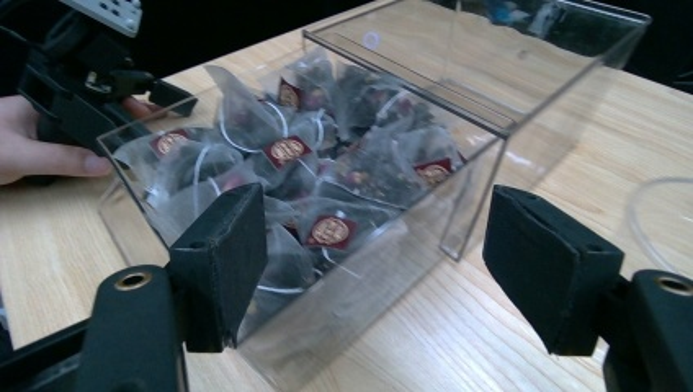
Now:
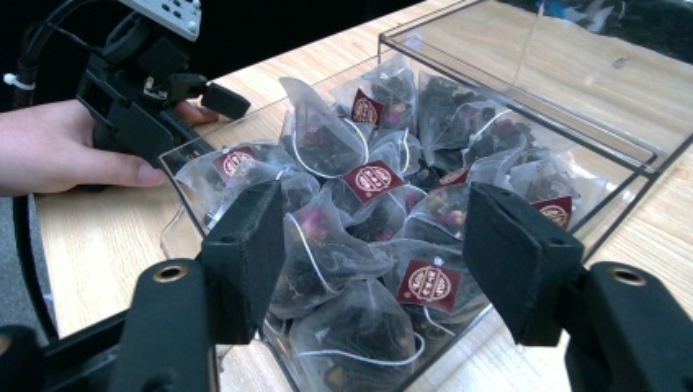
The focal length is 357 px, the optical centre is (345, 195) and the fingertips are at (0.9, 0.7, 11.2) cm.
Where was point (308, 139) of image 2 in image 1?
[234, 120]
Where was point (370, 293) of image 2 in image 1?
[277, 239]
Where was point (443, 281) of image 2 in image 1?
[342, 228]
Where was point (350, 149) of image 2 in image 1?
[271, 127]
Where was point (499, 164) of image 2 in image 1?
[387, 131]
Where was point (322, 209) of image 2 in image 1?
[243, 176]
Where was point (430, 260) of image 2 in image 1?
[333, 213]
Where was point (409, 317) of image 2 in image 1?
[311, 257]
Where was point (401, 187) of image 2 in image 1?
[309, 155]
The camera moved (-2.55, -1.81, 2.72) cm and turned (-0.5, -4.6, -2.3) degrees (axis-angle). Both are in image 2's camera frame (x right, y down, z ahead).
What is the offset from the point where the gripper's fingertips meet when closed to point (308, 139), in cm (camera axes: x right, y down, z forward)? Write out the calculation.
Match in image 1: (234, 120)
Lens distortion: small
With the camera's turn undone = (234, 120) rotated by (0.5, 4.6, 2.3) degrees = (268, 115)
Disparity in x = 268 - 308 = -40 px
Pixels from centre = 268 - 345 = -77 px
Depth = (focal length × move right - pixels from centre × move ahead) / disparity = (357 × (-2.55) - (-77) × 2.72) / (-40) = (-910.35 - (-209.44)) / (-40) = -700.91 / (-40) = 17.5 cm
Right of the camera = (x - centre x) × depth / focal length = (308 - 345) × 17.5 / 357 = -1.8 cm
Down from the camera = (y - centre y) × depth / focal length = (139 - 195) × 17.5 / 357 = -2.7 cm
Offset = (right, down, depth) - fingertips = (-1.8, -2.7, 17.5) - (0.9, 0.7, 11.2) = (-2.7, -3.4, 6.3) cm
Would closing now pinch that exact spot? no
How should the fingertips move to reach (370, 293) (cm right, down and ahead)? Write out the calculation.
Match in image 1: (277, 239)
Lens distortion: small
With the camera's turn undone = (277, 239) rotated by (0.5, 4.6, 2.3) degrees = (305, 233)
Disparity in x = 305 - 370 = -65 px
Pixels from centre = 305 - 345 = -40 px
Depth = (focal length × move right - pixels from centre × move ahead) / disparity = (357 × (-2.55) - (-40) × 2.72) / (-65) = (-910.35 - (-108.8)) / (-65) = -801.55 / (-65) = 12.3 cm
Right of the camera = (x - centre x) × depth / focal length = (370 - 345) × 12.3 / 357 = 0.9 cm
Down from the camera = (y - centre y) × depth / focal length = (293 - 195) × 12.3 / 357 = 3.4 cm
Offset = (right, down, depth) - fingertips = (0.9, 3.4, 12.3) - (0.9, 0.7, 11.2) = (0.0, 2.7, 1.1) cm
Would closing now pinch that exact spot? no
